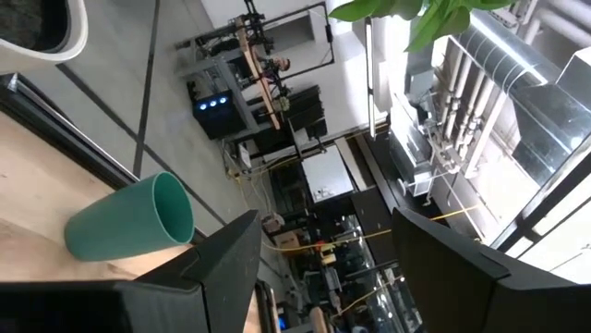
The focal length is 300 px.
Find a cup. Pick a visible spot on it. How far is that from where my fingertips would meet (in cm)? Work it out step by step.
Where the fingertips would meet: pixel (326, 222), depth ≈ 11.0 cm
Cup: pixel (129, 222), depth ≈ 27.7 cm
Forward = object depth − fingertip depth = 27.7 − 11.0 = 16.7 cm
Right of the fingertips ≈ -16.7 cm
Down from the fingertips ≈ 3.0 cm
Straight-line distance = √(forward² + right² + down²) = √(16.7² + (-16.7)² + 3.0²) = 23.8 cm
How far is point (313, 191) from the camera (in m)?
4.722
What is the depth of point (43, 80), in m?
1.473
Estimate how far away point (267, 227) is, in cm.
471.9
